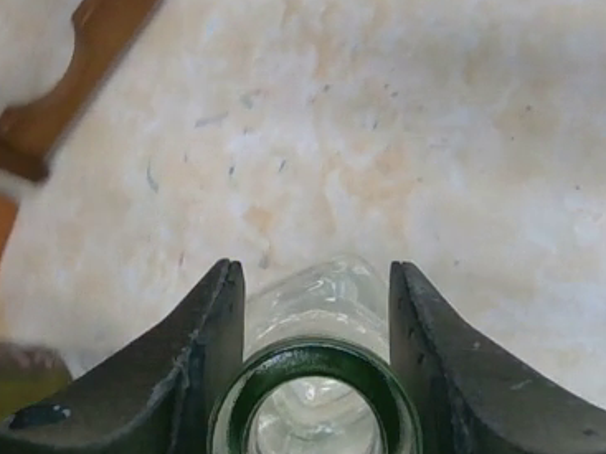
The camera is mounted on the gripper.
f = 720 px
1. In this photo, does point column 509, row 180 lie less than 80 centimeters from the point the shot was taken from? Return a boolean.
true
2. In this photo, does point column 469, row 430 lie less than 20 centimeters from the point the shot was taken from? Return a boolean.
true
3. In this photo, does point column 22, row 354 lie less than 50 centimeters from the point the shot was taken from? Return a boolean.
true
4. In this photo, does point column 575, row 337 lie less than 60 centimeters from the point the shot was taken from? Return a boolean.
true
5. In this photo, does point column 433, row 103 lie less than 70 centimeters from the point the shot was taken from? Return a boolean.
true
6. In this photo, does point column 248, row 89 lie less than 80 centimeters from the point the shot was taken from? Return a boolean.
true
